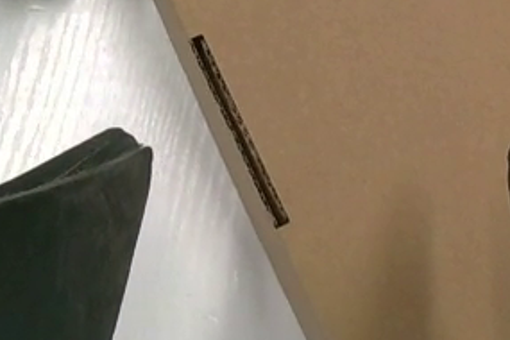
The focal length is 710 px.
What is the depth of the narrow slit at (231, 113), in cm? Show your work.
Physical span ≈ 6.0 cm
Endpoints: (195, 36), (283, 226)
Span in the image = √((283 - 195)² + (226 - 36)²) = 209 px
Depth = focal length × physical span / span in the image = 710 × 6.0 / 209 = 20.4 cm
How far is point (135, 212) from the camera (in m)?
0.144
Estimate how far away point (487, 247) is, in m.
0.208
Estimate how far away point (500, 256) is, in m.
0.208
